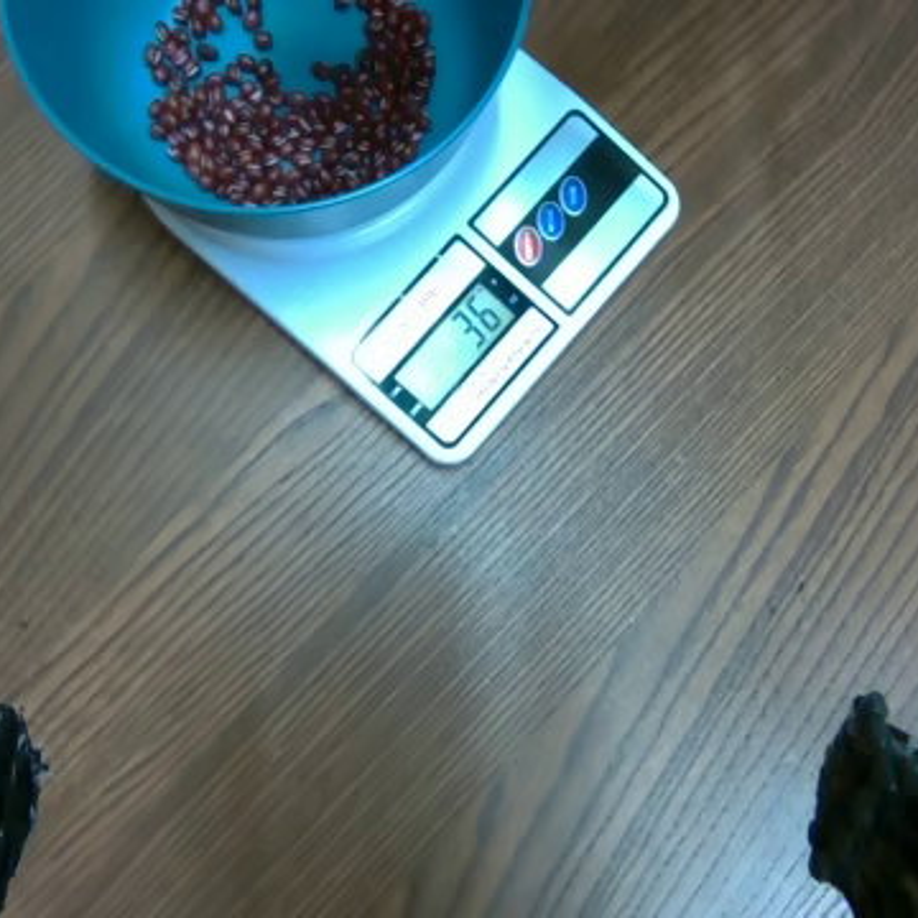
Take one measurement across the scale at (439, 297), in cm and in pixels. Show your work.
Actual size ≈ 15.1 cm
Edges: (299, 341), (540, 68)
Size in the image = √((540 - 299)² + (341 - 68)²) = 364 px
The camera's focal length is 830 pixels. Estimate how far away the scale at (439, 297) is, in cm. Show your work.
Distance = focal length · actual size / size in the image = 830 · 15.1 / 364 = 34.4 cm
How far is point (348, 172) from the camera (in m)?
0.31
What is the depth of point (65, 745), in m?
0.32
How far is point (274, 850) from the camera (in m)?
0.32
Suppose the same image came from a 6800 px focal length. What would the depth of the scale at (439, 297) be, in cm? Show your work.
Distance = focal length · actual size / size in the image = 6800 · 15.1 / 364 = 282.1 cm
